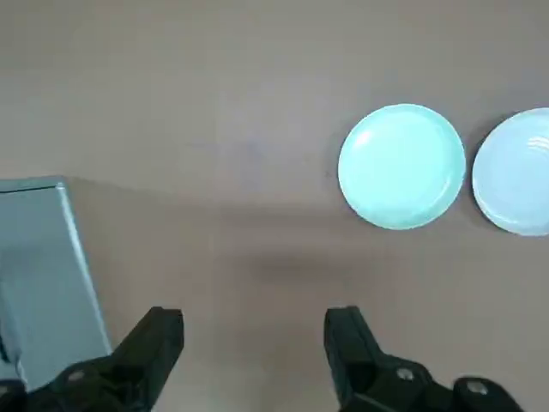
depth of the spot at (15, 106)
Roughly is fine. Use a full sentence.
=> The depth of the spot at (15, 106) is 54 cm.
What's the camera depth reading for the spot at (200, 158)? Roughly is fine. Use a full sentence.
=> The scene depth at the spot at (200, 158) is 53 cm.
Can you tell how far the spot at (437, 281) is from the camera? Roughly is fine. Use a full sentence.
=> The z-distance from the camera to the spot at (437, 281) is 52 cm.
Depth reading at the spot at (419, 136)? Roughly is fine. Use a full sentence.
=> Along the camera's viewing axis, the spot at (419, 136) is 49 cm out.
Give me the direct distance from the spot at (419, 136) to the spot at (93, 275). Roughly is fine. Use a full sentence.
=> The segment joining the spot at (419, 136) and the spot at (93, 275) has a length of 58 cm.
